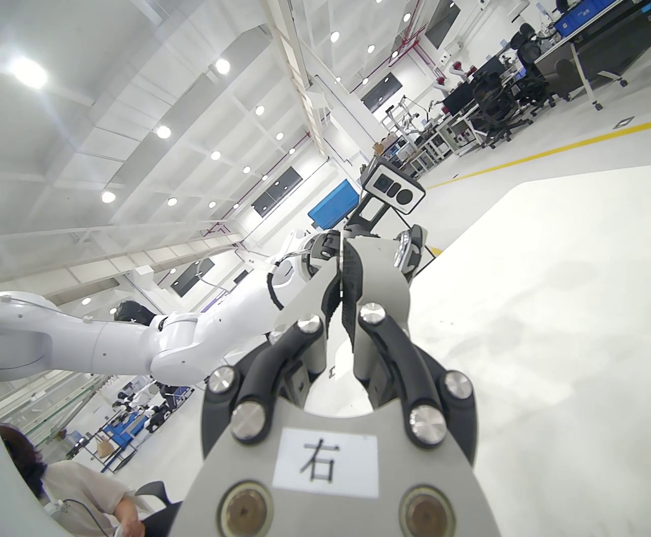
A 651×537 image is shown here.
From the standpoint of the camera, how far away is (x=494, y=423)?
0.215m

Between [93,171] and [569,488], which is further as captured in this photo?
[93,171]

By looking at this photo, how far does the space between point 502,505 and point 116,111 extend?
401.7 centimetres

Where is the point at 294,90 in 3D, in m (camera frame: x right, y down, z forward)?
(-0.745, -3.214, 4.618)

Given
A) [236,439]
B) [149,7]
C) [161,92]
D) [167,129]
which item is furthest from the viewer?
[167,129]

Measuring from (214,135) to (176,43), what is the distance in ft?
5.319

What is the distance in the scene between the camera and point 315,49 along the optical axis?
4.025m

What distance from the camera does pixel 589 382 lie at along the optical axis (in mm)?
182

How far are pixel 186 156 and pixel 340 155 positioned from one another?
134.06 inches

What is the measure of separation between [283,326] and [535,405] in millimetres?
248

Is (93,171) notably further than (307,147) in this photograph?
No

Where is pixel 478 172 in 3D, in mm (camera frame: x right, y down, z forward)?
(1957, -1112, 3232)

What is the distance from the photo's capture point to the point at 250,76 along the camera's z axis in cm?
362.3

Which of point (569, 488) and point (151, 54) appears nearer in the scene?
point (569, 488)

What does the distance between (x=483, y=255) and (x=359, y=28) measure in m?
5.810

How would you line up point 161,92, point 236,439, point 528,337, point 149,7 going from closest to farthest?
point 236,439, point 528,337, point 149,7, point 161,92

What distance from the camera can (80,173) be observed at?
2790mm

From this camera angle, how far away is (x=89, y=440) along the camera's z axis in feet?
11.401

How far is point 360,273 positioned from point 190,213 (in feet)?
20.235

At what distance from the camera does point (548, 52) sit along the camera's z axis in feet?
7.140

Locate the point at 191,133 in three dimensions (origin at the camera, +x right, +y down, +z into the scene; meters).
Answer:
(-2.205, -1.912, 3.662)

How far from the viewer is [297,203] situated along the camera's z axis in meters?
5.888

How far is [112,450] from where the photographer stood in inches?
140.20
